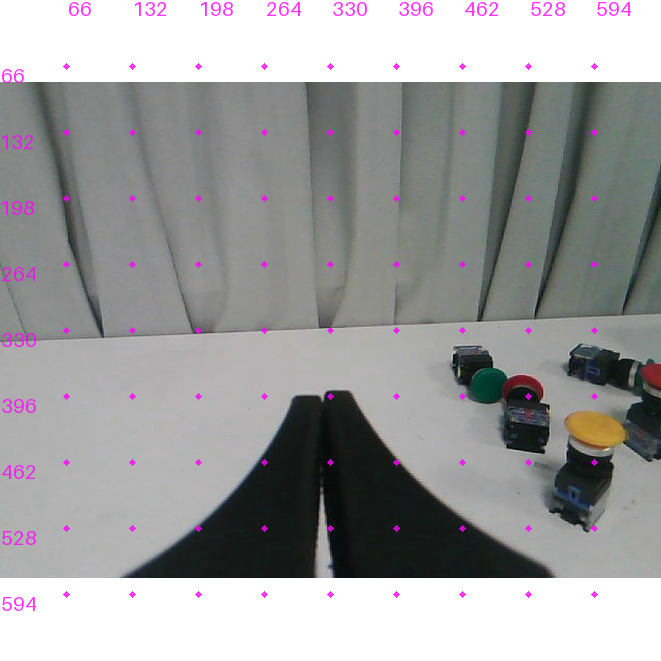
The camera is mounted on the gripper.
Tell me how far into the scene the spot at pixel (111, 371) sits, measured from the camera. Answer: Somewhere near 24.7 inches.
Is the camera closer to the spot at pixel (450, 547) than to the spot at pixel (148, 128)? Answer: yes
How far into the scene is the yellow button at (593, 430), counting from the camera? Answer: The yellow button at (593, 430) sits about 15.1 inches away.
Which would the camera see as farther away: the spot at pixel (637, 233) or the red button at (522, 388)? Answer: The spot at pixel (637, 233) is deeper.
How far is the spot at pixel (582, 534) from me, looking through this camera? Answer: 16.1 inches from the camera.
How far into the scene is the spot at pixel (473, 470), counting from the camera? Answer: Looks like 19.0 inches.
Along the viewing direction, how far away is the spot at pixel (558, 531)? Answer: It's roughly 16.3 inches from the lens.
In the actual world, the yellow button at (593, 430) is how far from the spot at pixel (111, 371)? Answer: ~20.4 inches
